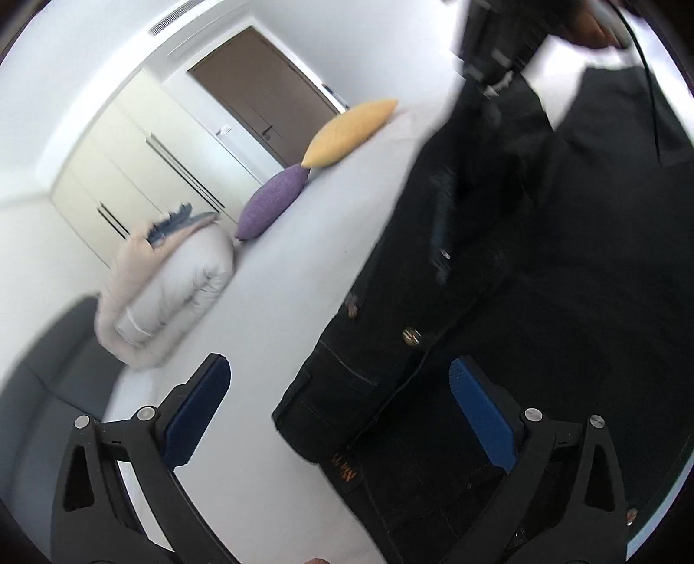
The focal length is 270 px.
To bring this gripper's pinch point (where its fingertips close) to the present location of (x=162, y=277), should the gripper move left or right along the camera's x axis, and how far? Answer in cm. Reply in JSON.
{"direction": "left", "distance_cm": 62.9}

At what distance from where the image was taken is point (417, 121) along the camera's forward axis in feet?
1.973

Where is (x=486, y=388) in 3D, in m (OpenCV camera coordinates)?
(0.050, 0.037, 0.079)

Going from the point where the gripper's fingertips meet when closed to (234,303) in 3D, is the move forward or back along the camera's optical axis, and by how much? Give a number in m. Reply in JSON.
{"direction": "forward", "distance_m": 0.451}

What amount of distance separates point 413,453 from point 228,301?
60.9 centimetres

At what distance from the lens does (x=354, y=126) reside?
0.777m

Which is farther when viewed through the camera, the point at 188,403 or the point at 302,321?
the point at 302,321

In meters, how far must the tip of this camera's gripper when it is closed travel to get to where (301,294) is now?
0.254

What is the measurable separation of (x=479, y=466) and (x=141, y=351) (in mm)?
1237

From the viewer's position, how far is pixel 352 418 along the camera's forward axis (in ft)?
0.505

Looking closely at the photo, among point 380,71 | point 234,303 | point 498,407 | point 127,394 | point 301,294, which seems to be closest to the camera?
point 498,407

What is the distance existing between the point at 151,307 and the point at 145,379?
1.285 ft

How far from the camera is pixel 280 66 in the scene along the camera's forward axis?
2.169 meters

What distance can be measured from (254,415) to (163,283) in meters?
0.741

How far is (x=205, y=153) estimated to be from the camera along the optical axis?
2.130 m

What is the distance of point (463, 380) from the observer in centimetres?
9.3

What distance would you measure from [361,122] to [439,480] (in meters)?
0.927

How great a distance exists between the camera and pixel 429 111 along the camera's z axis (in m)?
0.599

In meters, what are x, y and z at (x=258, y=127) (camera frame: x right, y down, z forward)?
(-0.943, -1.719, 2.457)

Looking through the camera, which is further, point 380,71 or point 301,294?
point 380,71

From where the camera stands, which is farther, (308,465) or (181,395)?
(308,465)

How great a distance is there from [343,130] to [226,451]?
901 millimetres

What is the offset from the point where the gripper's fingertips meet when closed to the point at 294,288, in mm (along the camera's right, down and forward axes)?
(-77, -29, 277)

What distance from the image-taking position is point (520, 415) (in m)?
0.061

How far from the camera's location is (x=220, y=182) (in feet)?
7.510

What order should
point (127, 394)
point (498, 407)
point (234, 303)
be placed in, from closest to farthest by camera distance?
1. point (498, 407)
2. point (234, 303)
3. point (127, 394)

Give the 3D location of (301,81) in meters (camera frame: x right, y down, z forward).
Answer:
(-0.487, -2.288, 2.350)
